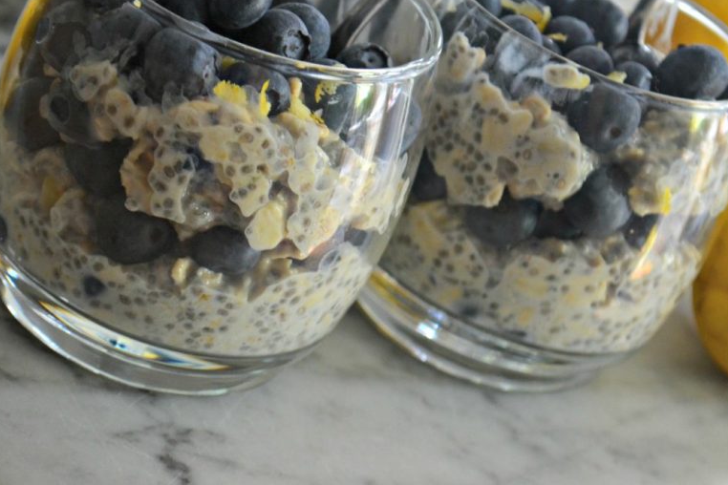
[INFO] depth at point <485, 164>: 35.6 centimeters.
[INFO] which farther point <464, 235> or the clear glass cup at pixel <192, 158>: Point <464, 235>.
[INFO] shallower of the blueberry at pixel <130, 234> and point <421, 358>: The blueberry at pixel <130, 234>.
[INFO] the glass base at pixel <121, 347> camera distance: 33.8 centimeters.
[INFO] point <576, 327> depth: 37.4 centimeters.
